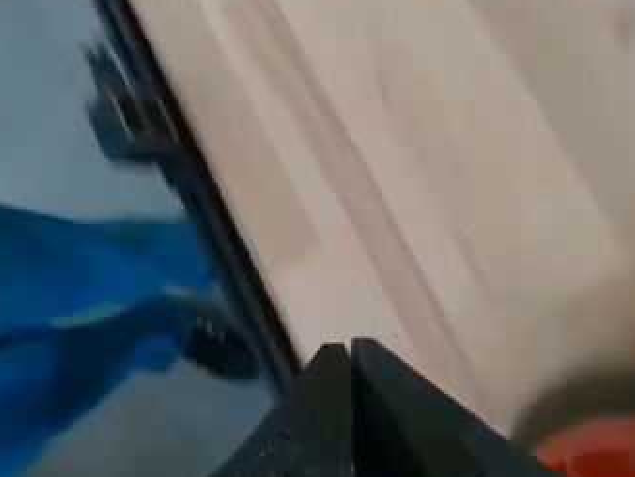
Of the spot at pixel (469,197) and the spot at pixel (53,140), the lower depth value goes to the spot at pixel (469,197).
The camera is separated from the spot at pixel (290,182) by 39.7 cm.
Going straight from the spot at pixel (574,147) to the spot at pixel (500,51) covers 6.3 cm.
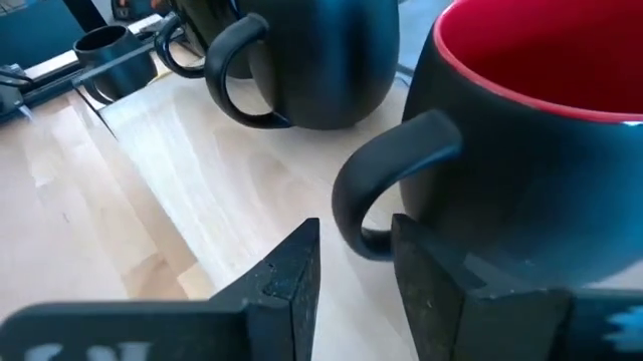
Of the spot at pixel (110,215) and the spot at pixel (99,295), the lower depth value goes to the spot at pixel (99,295).
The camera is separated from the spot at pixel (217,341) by 3.8 cm.
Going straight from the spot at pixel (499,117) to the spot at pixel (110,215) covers 47.3 cm.
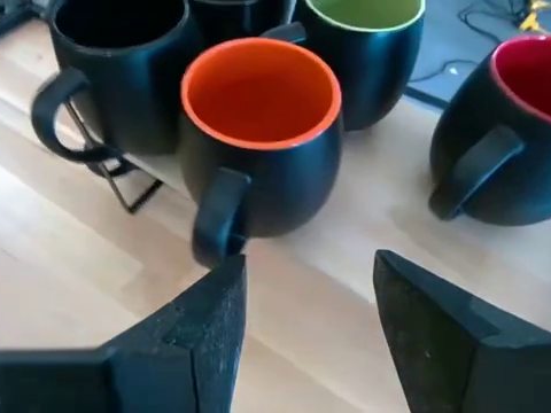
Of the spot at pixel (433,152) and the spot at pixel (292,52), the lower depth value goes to the spot at pixel (292,52).
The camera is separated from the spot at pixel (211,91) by 21.8 cm.
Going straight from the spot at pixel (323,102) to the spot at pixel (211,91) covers 6.4 cm.
